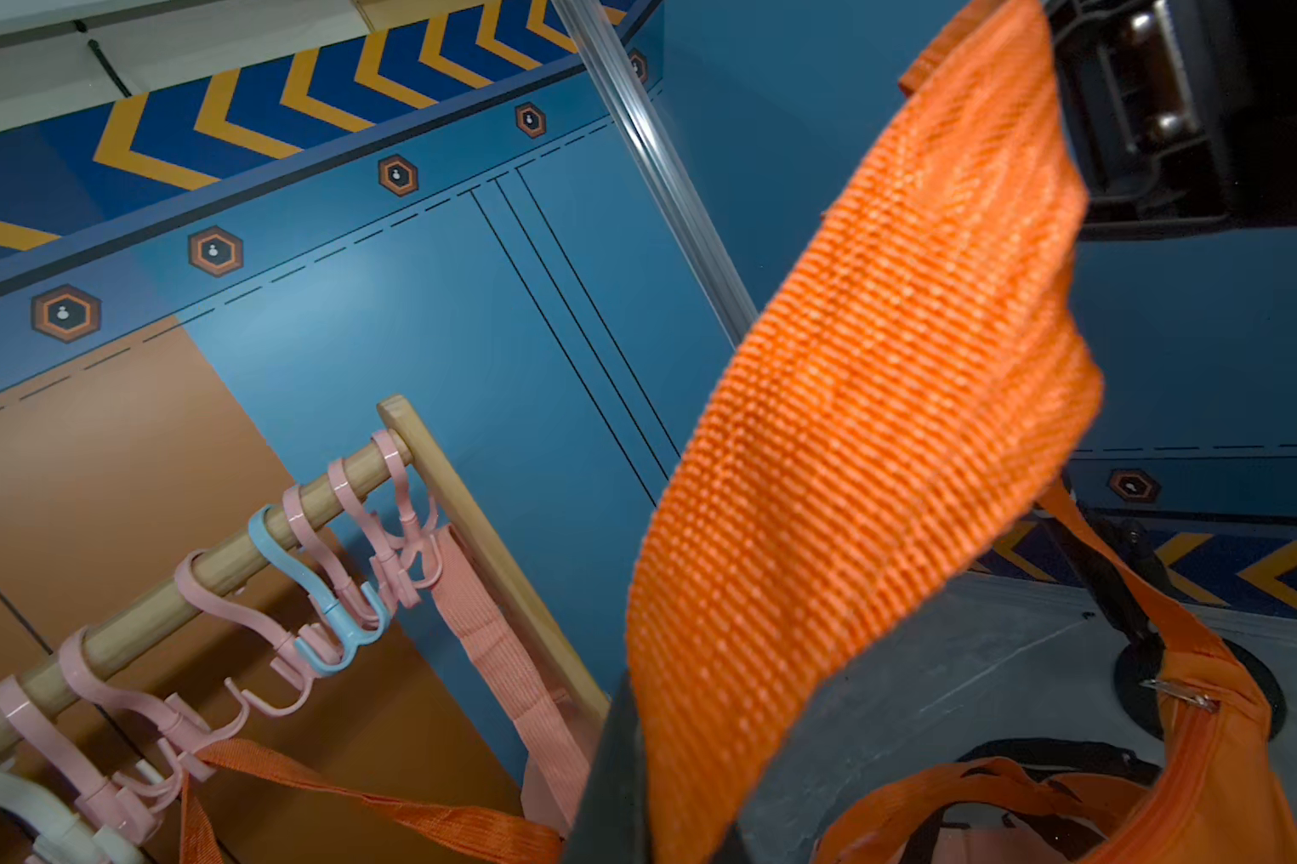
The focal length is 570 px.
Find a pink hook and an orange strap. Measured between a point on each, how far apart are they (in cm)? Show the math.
Pink hook: at (303, 531), depth ≈ 37.5 cm
Orange strap: at (904, 403), depth ≈ 6.5 cm
Difference across the image ≈ 27.6 cm
Depth difference = 37.5 − 6.5 = 31.0 cm
Straight-line distance = √(difference across the image² + depth difference²) = √(27.6² + 31.0²) = 41.5 cm
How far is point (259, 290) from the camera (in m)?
0.568
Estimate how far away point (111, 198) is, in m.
0.513
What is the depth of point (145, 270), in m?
0.521
